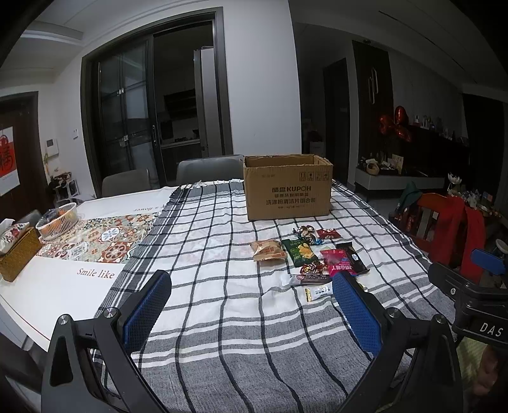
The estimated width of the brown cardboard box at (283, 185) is 23.0 centimeters.
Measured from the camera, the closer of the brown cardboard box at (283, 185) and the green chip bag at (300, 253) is the green chip bag.
